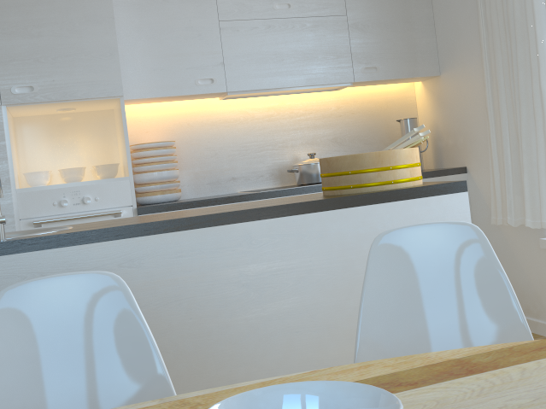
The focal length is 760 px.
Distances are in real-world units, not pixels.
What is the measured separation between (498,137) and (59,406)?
313cm

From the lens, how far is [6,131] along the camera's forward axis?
13.0ft

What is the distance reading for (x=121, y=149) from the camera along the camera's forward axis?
439cm

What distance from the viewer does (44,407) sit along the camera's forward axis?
60.9 inches

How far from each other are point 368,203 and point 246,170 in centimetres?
240

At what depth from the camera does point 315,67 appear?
180 inches

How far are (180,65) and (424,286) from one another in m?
2.94

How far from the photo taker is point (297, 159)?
16.2 feet

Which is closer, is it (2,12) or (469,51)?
(2,12)

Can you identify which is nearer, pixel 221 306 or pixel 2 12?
pixel 221 306

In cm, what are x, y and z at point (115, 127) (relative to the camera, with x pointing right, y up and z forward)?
(-94, 47, 463)

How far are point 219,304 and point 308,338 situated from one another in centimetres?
32

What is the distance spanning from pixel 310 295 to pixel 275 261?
16 cm

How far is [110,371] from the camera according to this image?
159cm

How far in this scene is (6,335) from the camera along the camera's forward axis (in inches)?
61.2

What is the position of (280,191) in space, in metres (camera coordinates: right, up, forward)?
(0.05, 0.07, 4.30)

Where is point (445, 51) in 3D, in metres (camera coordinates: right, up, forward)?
(1.09, 0.97, 4.67)

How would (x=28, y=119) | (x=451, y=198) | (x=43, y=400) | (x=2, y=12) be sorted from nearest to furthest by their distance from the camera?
(x=43, y=400) < (x=451, y=198) < (x=2, y=12) < (x=28, y=119)

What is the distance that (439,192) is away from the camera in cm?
258

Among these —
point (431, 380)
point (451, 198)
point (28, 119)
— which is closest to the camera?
point (431, 380)

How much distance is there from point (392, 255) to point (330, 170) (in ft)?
3.31

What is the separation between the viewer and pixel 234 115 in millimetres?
4832

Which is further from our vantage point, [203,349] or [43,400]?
[203,349]
